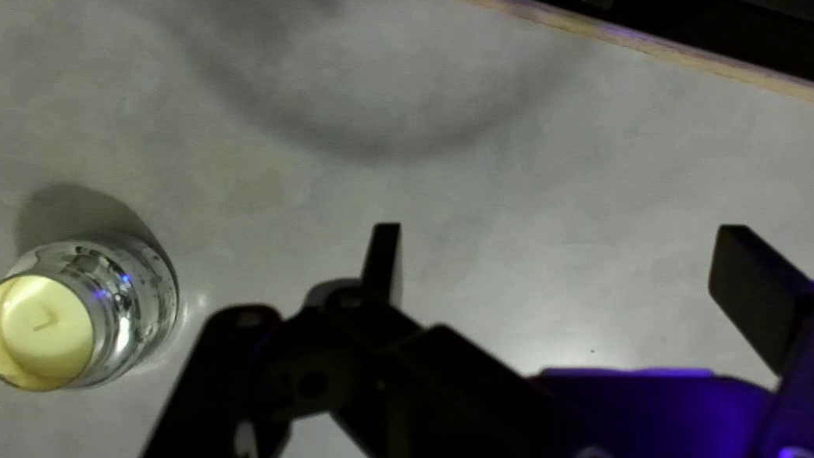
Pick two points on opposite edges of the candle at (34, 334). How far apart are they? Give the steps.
True size ≈ 5.6 cm
Edges: (30, 389), (39, 276)
Apparent size = √((39 − 30)² + (389 − 276)²) = 113 px
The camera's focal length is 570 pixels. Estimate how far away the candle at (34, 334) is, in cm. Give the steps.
Distance from the camera = focal length × true size / apparent size = 570 × 5.6 / 113 = 28.2 cm
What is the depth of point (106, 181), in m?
0.321
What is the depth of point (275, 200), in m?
0.320
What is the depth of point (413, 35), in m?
0.311
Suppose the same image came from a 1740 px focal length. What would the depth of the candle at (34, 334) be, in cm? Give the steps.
Distance from the camera = focal length × true size / apparent size = 1740 × 5.6 / 113 = 86.2 cm
